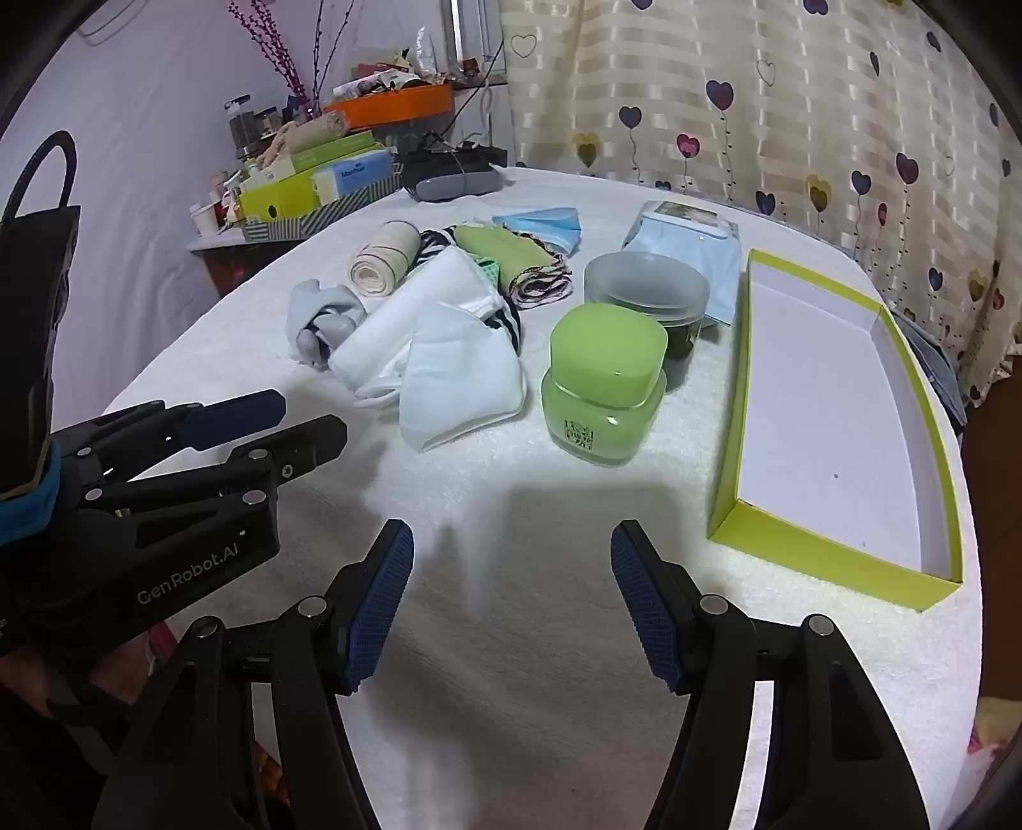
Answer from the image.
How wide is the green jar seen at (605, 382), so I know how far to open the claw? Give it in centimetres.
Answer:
5.2 cm
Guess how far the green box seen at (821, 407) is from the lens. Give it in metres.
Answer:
0.193 m
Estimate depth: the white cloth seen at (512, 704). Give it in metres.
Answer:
0.116 m
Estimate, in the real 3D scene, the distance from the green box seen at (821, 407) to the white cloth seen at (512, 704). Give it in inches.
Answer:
9.5 in
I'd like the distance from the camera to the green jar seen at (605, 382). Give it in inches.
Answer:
5.8 in
